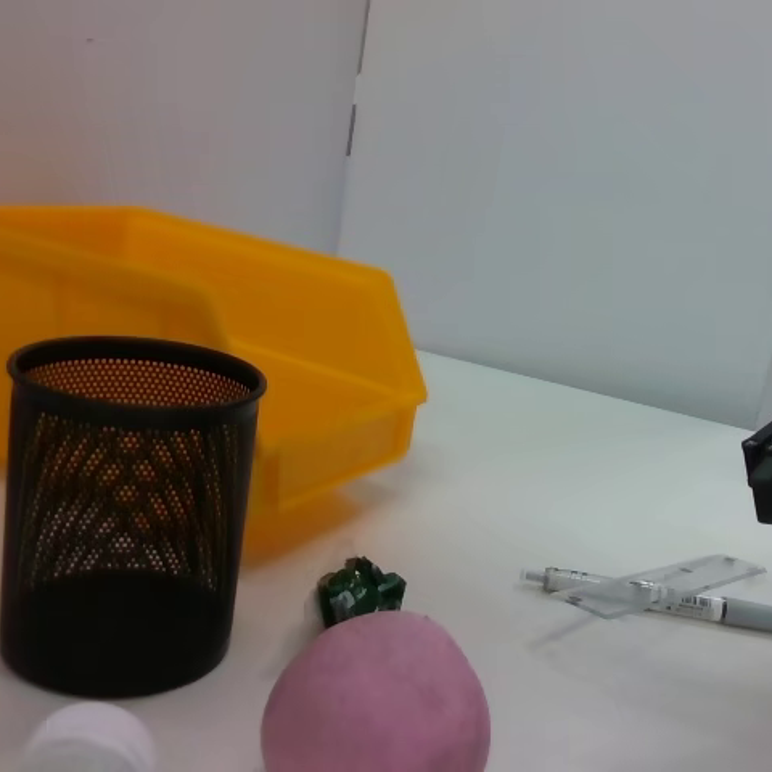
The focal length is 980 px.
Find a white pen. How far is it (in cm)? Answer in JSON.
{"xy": [732, 611], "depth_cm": 46.2}
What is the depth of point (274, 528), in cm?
47.8
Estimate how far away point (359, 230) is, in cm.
89.1
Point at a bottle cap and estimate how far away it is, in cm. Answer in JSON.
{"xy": [89, 735], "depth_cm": 24.1}
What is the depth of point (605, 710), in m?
0.376
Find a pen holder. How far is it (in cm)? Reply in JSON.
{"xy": [132, 430], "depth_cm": 30.3}
